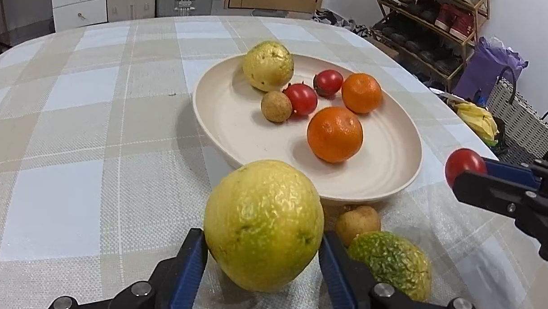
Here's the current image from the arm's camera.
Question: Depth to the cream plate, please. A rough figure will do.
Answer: 24 centimetres.

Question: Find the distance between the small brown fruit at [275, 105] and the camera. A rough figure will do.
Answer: 22 centimetres.

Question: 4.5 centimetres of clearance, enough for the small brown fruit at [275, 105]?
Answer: Yes.

